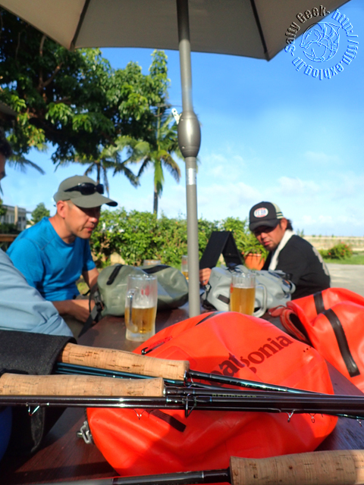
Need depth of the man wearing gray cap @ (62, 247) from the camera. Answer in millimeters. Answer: 1640mm
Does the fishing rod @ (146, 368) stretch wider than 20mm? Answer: yes
